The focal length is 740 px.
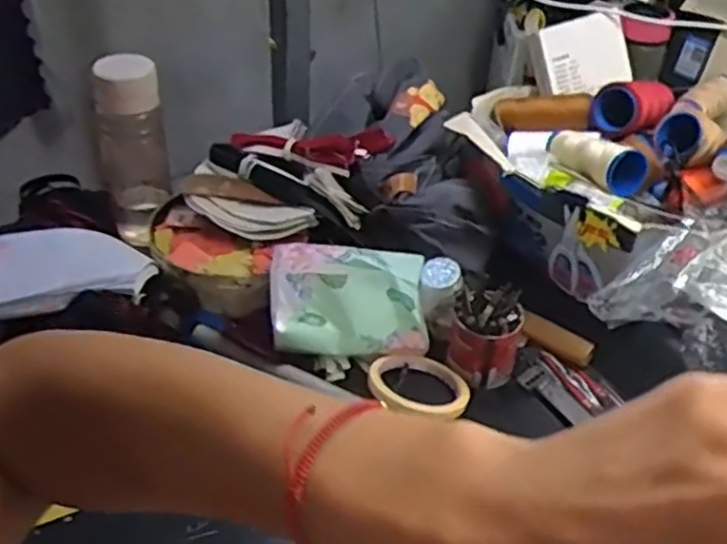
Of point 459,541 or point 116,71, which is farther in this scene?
point 116,71

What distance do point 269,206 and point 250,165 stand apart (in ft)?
0.190

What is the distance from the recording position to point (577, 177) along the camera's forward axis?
2.227 feet

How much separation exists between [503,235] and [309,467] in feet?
1.996

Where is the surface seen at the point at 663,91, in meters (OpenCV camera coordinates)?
(0.312, -0.187, 0.770)

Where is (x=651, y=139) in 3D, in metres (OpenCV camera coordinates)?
(0.285, -0.131, 0.735)

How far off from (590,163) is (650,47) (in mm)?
241

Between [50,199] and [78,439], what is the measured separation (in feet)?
2.609

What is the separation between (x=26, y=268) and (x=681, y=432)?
2.512ft

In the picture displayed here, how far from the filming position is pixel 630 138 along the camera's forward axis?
0.690 m

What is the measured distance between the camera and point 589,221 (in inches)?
25.31

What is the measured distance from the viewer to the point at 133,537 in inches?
22.04

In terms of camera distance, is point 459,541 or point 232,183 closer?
point 459,541

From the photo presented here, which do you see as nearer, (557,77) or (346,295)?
(346,295)

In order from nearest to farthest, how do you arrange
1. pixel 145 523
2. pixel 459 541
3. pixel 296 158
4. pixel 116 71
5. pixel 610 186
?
pixel 459 541
pixel 145 523
pixel 610 186
pixel 116 71
pixel 296 158

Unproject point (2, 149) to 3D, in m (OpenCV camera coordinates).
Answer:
(-0.831, -0.281, 1.708)

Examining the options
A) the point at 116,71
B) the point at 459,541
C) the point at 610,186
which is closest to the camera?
the point at 459,541

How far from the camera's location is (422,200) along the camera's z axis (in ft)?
2.476

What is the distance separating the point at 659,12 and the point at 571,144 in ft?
0.843

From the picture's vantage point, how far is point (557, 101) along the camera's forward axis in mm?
765

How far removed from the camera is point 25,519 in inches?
11.04

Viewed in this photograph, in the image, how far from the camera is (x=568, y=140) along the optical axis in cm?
70.0

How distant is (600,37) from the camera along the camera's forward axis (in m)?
0.793
